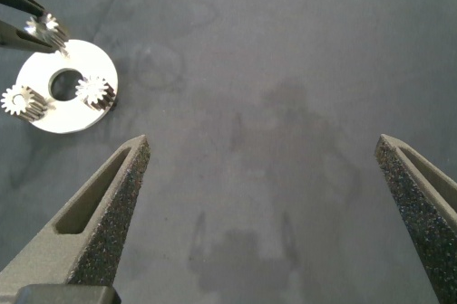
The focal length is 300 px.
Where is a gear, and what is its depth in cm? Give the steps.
Location: (95, 92)
Edge pixels: (84, 103), (106, 81)
Size in pixels = sqrt((106 - 84)^2 + (103 - 81)^2) = 31 px
True size: about 4.0 cm
Depth = focal length * true size / size in pixels = 300 * 4.0 / 31 = 38.7 cm
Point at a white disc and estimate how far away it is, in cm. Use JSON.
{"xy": [69, 117], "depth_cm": 39.8}
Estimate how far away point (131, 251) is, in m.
0.366
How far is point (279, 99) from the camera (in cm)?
41.2
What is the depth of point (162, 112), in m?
0.408
